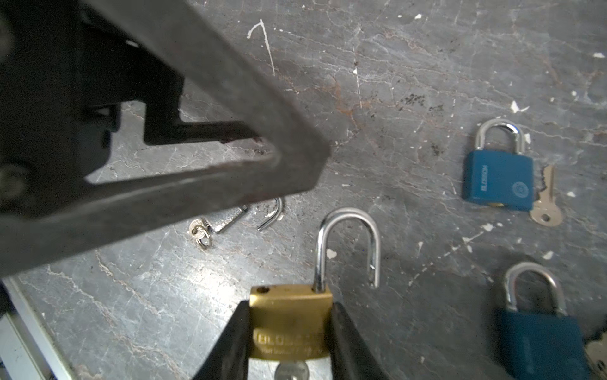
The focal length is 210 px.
Q: What distance separates the brass padlock at column 291, row 332 from the camera (cm)? Digits only.
A: 8.5
Q: Where along the depth axis is the spot at pixel column 285, row 215, counting from the camera (cm)? Digits only.
A: 17.5
Q: The spot at pixel column 491, row 128 is how far from the brass padlock at column 291, row 332 (cm)? Digits only.
A: 20.2
